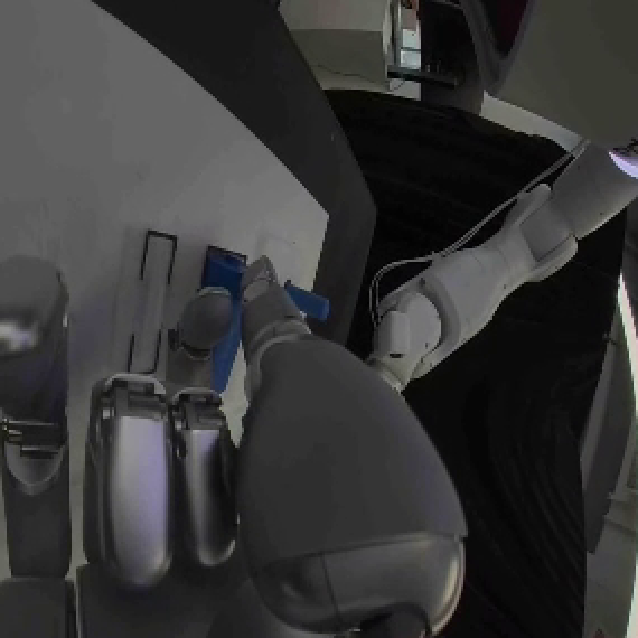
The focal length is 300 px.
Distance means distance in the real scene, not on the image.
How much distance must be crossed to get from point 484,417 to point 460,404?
10.4 cm

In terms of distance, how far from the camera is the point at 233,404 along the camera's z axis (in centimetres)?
24.1

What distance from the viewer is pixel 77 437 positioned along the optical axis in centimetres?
10.1

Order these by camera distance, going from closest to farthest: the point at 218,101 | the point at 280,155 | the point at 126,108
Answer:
the point at 126,108
the point at 218,101
the point at 280,155

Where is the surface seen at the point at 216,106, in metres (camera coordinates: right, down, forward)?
(-0.050, -0.095, 0.144)

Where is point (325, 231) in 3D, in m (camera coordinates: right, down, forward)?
(0.010, -0.086, 0.375)

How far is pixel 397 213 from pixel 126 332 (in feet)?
4.545

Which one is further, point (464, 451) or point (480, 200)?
point (480, 200)

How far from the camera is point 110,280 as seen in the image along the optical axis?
0.106 metres

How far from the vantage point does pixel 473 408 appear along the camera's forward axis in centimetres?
96.6

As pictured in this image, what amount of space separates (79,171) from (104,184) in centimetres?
1.2

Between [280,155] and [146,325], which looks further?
[280,155]

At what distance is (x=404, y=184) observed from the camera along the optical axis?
1384mm

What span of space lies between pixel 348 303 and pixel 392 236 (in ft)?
2.733

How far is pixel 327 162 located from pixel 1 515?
0.366m

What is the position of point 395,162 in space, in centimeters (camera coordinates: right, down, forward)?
(38.6, -59.4, 140.5)

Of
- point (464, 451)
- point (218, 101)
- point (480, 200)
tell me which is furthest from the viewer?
point (480, 200)

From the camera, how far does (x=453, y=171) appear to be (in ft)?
4.417

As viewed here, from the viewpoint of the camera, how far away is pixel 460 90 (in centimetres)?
131.6

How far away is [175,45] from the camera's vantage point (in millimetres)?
109

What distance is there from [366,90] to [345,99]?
10.9cm

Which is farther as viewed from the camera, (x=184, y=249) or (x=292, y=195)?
(x=292, y=195)

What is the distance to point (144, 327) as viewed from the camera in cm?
12.0
